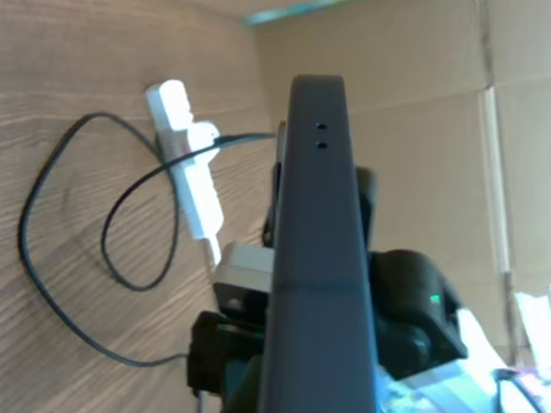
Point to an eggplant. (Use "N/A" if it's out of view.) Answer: N/A
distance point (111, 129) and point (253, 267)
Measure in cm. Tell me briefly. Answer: About 34.3 cm, straight-line.
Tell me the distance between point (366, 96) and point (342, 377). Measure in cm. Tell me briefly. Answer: That's roughly 93.5 cm.
